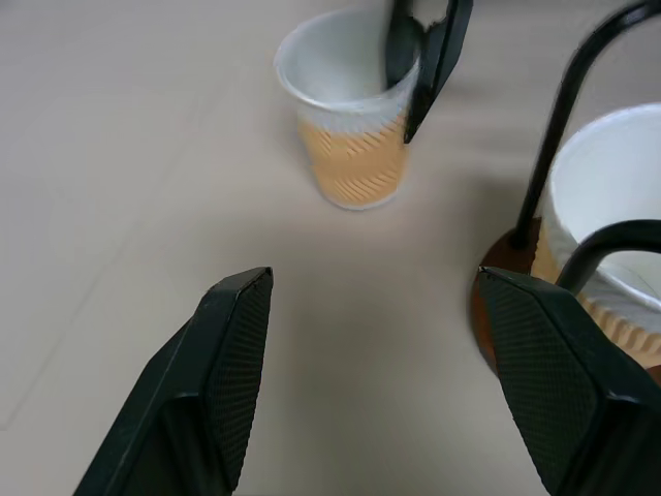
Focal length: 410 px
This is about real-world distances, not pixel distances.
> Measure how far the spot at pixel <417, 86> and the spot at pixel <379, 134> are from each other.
2.9cm
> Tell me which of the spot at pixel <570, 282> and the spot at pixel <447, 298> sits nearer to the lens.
The spot at pixel <570, 282>
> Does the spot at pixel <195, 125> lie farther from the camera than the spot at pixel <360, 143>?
Yes
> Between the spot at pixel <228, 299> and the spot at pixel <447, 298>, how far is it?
16.3cm
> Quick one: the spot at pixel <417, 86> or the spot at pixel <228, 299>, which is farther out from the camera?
The spot at pixel <417, 86>
